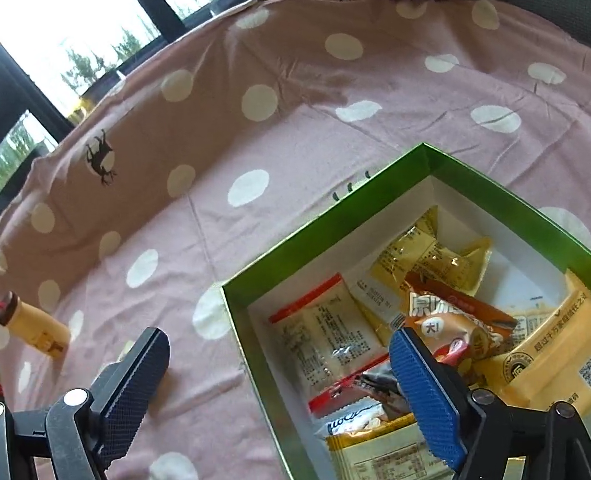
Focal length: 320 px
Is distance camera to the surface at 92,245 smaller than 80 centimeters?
yes
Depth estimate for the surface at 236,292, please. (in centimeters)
24.5 centimeters
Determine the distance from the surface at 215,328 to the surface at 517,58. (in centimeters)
60.5 centimeters
